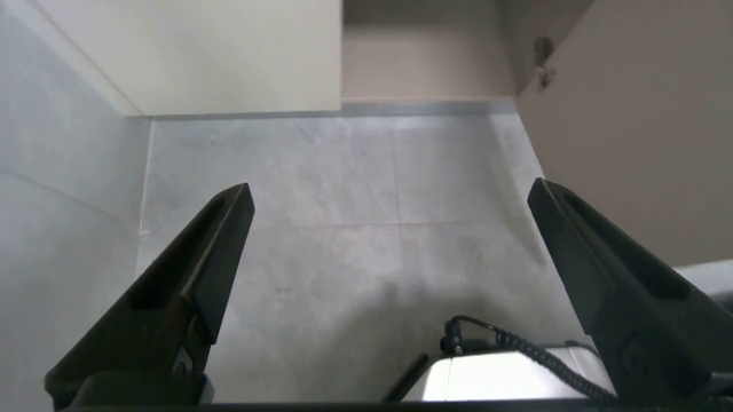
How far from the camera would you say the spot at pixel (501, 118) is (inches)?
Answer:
35.9 in
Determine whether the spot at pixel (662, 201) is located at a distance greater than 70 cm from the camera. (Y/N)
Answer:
N
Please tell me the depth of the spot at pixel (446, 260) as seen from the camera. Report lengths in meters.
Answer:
0.807 m
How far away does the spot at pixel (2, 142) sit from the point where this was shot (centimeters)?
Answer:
46.3 cm
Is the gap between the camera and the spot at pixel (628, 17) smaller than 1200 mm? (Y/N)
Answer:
Y
